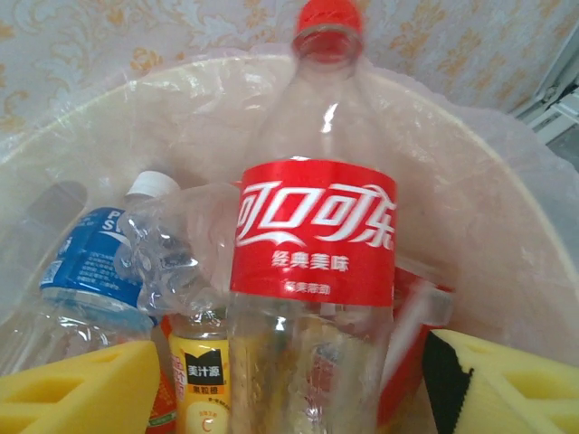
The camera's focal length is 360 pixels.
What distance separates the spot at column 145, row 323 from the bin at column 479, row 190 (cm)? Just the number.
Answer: 17.0
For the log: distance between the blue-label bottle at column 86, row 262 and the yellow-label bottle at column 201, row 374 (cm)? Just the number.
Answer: 8.9
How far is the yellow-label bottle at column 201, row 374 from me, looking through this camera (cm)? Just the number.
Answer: 20.2
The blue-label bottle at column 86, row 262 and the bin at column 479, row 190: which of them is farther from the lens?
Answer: blue-label bottle
